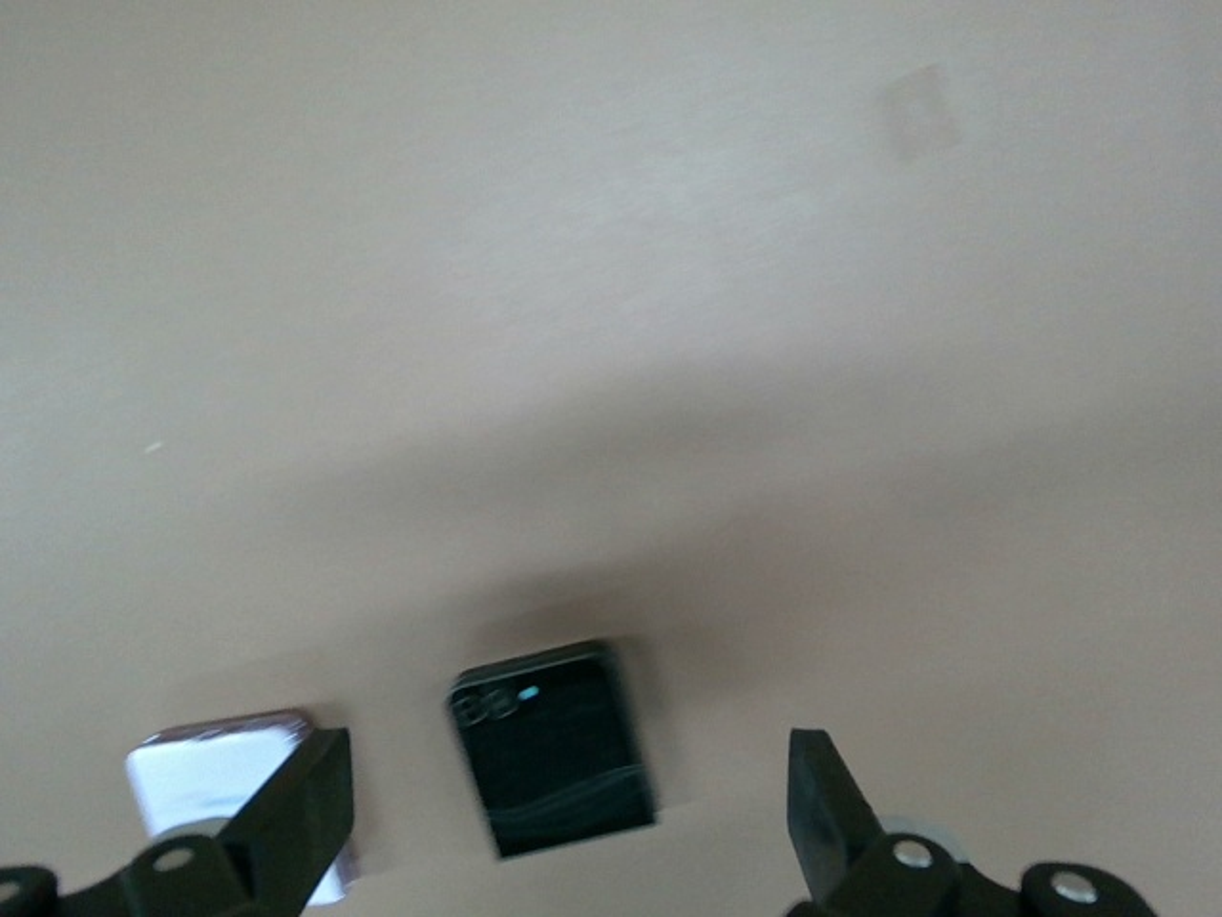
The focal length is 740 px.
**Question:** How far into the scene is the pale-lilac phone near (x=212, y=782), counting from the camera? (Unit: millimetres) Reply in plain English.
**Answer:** From where the picture was taken, the pale-lilac phone near (x=212, y=782) is about 306 millimetres away.

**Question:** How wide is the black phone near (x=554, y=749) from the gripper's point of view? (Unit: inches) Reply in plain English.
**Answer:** Side to side, the width of the black phone near (x=554, y=749) is about 2.7 inches.

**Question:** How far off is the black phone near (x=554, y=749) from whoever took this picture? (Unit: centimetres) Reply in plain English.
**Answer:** The z-distance from the camera to the black phone near (x=554, y=749) is 30.2 centimetres.

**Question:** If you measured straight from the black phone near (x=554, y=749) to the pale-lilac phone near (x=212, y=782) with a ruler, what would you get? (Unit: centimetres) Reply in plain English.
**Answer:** Taking depth into account, the black phone near (x=554, y=749) and the pale-lilac phone near (x=212, y=782) are 14.4 centimetres apart.

